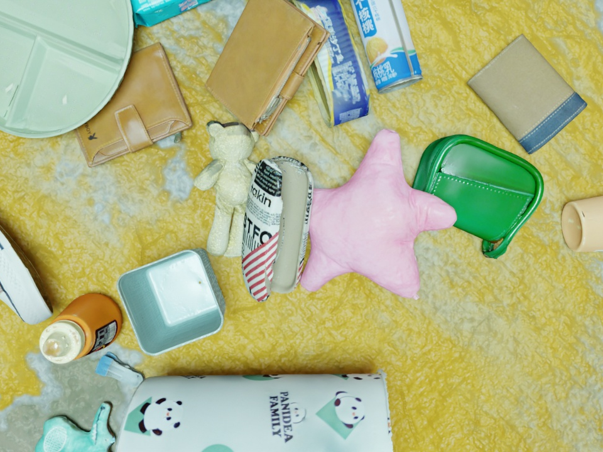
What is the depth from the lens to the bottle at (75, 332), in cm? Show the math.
Edge pixels: (50, 361), (114, 300)
Physical size parallel to the image plane ~ 9.4 cm
Size in pixels = sqrt((114 - 50)**2 + (361 - 300)**2) = 88 px
Focal length ~ 580 px
Depth = focal length * physical size / size in pixels = 580 * 9.4 / 88 = 62.0 cm
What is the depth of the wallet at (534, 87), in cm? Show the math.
Edge pixels: (494, 57), (559, 131)
Physical size parallel to the image plane ~ 11.4 cm
Size in pixels = sqrt((559 - 494)**2 + (131 - 57)**2) = 98 px
Depth = focal length * physical size / size in pixels = 580 * 11.4 / 98 = 67.5 cm
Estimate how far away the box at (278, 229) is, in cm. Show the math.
Edge pixels: (280, 156), (265, 300)
Physical size parallel to the image plane ~ 16.2 cm
Size in pixels = sqrt((280 - 265)**2 + (300 - 156)**2) = 145 px
Depth = focal length * physical size / size in pixels = 580 * 16.2 / 145 = 64.8 cm
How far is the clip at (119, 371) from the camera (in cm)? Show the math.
Edge pixels: (100, 359), (138, 385)
Physical size parallel to the image plane ~ 5.5 cm
Size in pixels = sqrt((138 - 100)**2 + (385 - 359)**2) = 46 px
Depth = focal length * physical size / size in pixels = 580 * 5.5 / 46 = 69.3 cm
